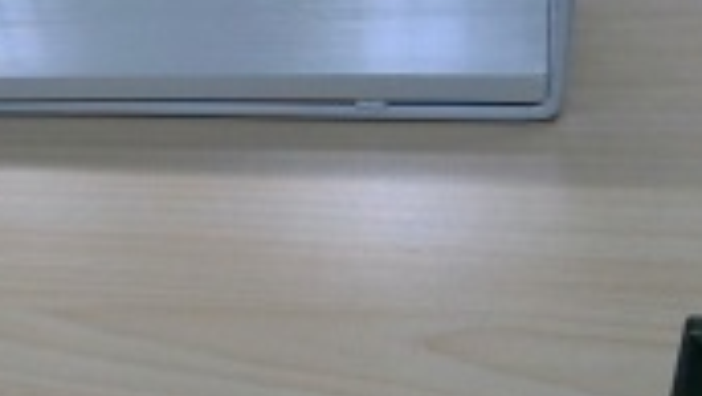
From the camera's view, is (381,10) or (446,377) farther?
(381,10)

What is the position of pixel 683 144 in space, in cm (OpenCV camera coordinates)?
(9.9, -1.5, 29.7)

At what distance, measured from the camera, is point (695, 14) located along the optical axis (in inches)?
15.21

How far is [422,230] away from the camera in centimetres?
25.9

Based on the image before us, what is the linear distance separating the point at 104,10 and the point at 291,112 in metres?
0.15

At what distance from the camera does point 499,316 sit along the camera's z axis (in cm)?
22.6

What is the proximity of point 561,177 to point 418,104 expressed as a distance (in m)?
0.06

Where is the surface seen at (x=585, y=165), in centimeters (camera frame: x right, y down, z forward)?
(6.8, -0.9, 28.7)

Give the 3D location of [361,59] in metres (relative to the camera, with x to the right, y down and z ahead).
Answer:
(0.002, -0.054, 0.364)

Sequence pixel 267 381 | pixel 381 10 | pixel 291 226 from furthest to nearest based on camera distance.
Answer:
1. pixel 381 10
2. pixel 291 226
3. pixel 267 381

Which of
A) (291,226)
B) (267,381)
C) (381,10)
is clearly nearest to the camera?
(267,381)

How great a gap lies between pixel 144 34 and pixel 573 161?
0.20 metres

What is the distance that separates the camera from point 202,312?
228mm

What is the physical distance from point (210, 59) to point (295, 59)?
0.04m

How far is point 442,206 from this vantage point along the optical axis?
0.27 metres

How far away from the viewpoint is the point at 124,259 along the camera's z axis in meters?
0.25

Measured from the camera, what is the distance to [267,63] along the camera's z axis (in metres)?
0.36

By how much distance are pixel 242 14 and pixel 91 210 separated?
6.59 inches

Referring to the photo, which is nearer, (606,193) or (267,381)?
(267,381)

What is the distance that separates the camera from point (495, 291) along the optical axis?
23.5cm

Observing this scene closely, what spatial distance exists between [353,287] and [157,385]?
6.0 centimetres

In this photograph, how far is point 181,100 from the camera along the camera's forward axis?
33.1 centimetres
